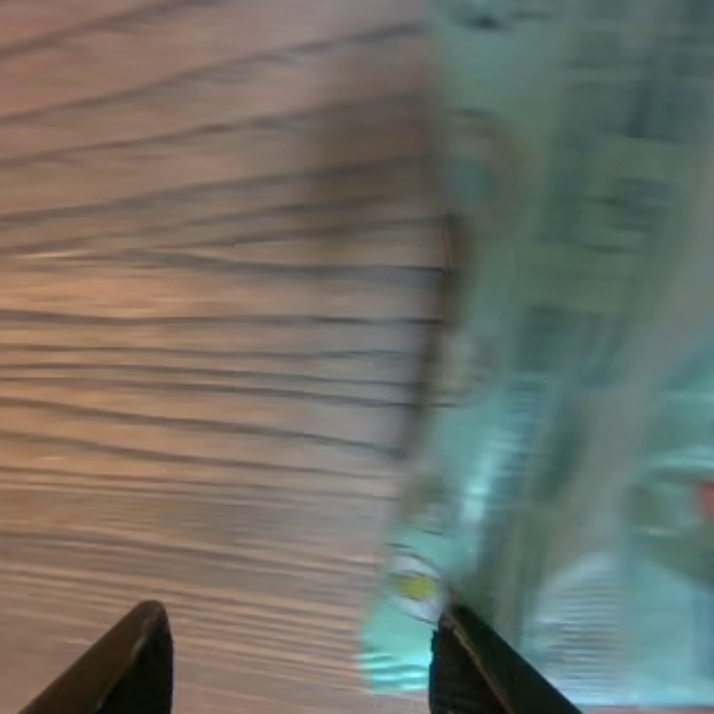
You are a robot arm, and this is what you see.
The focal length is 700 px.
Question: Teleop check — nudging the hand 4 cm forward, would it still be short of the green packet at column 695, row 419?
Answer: No

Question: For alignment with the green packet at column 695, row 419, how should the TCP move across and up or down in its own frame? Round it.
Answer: You'd move 6 cm to the right and 2 cm up.

